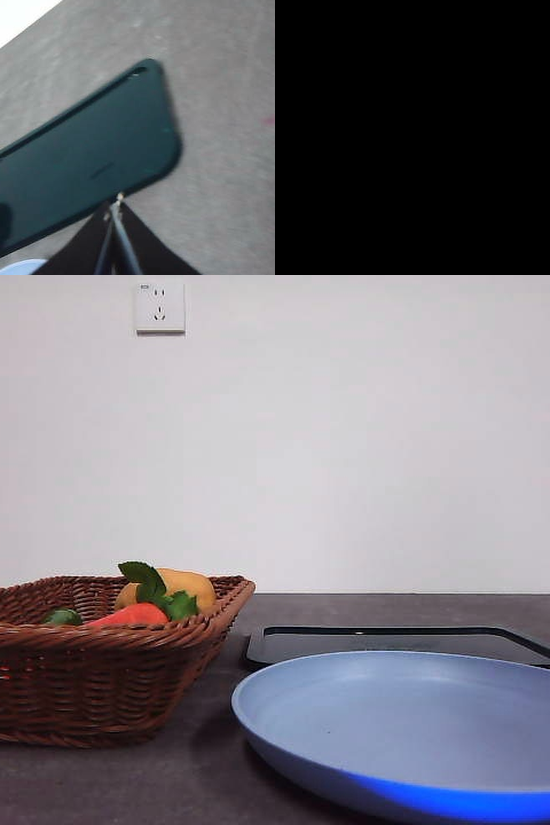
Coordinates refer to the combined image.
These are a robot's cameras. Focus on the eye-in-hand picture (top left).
finger-to-dark tray located at <83, 159> gap (centimeters)	25.5
